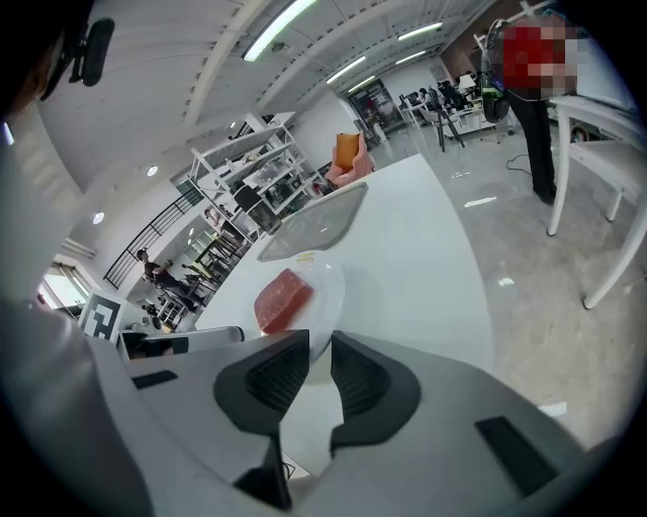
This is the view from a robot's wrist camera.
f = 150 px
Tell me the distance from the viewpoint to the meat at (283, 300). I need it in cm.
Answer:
13 cm
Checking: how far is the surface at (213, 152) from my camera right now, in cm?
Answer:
154 cm
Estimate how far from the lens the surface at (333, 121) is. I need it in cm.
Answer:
460 cm
